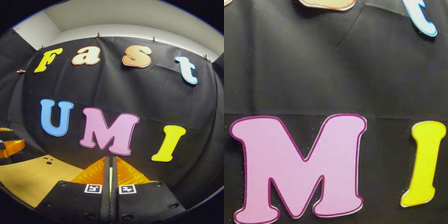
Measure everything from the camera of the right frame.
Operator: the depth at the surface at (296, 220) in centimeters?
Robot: Estimated at 56.5 cm.
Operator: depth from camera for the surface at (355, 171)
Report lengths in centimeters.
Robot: 63.0 cm from the camera.
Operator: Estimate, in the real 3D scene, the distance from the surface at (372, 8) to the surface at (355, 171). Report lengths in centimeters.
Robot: Straight line: 57.6 cm.
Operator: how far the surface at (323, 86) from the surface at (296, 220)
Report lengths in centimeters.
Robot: Roughly 38.9 cm.
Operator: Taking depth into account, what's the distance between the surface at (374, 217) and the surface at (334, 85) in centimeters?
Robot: About 41.4 cm, straight-line.
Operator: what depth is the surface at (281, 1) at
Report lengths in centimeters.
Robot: I'd say 64.1 cm.
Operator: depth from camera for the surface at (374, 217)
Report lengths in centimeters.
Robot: 63.8 cm, roughly.
